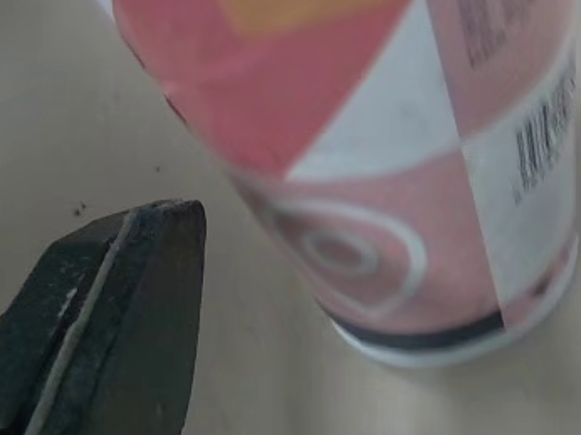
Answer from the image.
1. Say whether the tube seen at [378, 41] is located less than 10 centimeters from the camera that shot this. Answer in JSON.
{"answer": true}
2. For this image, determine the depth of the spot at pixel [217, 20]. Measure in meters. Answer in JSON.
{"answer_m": 0.067}
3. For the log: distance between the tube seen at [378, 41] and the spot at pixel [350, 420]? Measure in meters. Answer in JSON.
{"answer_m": 0.086}
